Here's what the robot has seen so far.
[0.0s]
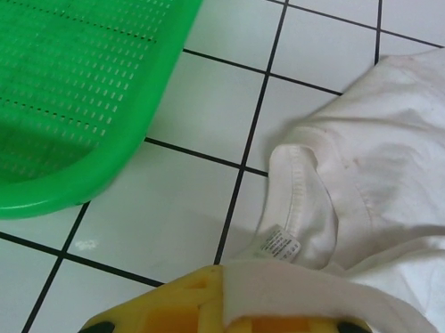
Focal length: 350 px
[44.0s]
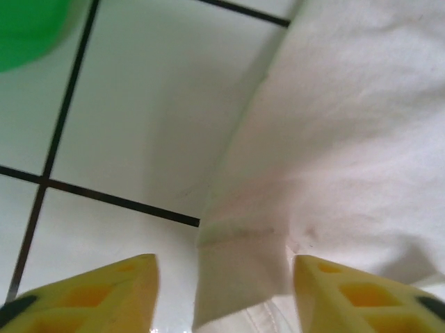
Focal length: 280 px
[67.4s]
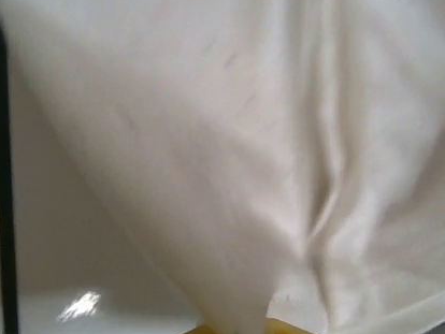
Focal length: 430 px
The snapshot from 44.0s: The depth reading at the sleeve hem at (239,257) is 119 mm.
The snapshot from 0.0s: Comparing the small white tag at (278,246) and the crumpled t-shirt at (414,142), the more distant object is the crumpled t-shirt.
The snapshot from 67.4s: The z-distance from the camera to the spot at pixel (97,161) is 119 mm.
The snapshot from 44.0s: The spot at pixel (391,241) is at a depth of 129 mm.
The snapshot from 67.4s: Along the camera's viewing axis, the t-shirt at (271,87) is 144 mm out.
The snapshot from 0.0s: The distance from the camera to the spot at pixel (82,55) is 298 mm.
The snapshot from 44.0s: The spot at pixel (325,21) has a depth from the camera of 128 mm.
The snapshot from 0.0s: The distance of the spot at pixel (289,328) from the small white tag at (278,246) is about 180 mm.
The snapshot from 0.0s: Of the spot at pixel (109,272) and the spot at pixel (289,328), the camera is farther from the spot at pixel (109,272).
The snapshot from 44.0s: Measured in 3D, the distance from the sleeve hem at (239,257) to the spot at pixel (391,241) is 73 mm.
